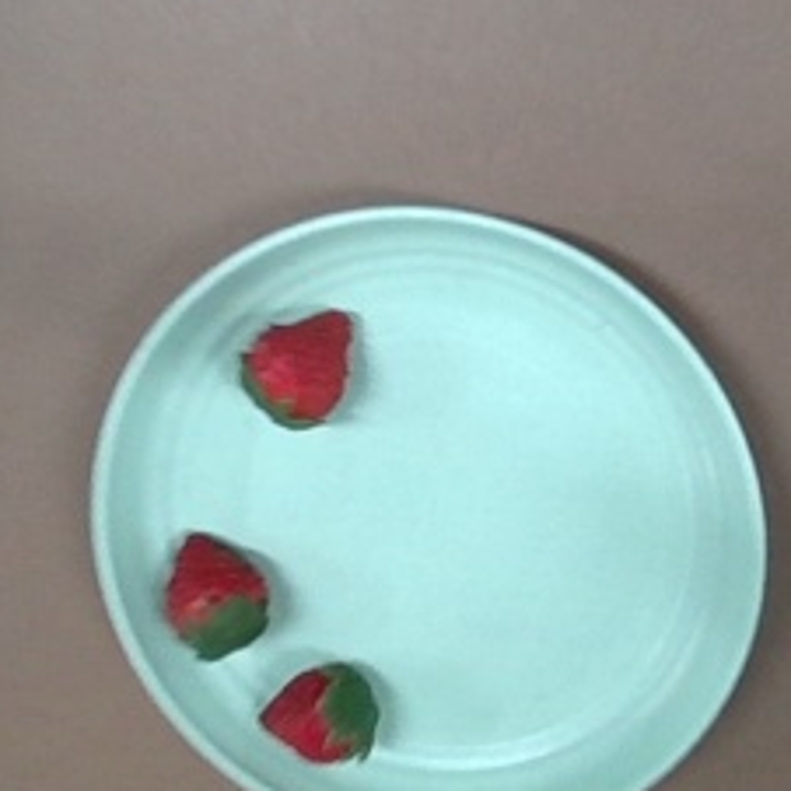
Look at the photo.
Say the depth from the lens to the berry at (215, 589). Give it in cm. 41.2 cm.
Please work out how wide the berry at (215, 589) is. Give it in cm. 3.4 cm.
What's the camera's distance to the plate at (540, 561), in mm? 413 mm.
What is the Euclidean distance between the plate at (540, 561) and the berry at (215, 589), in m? 0.099 m.
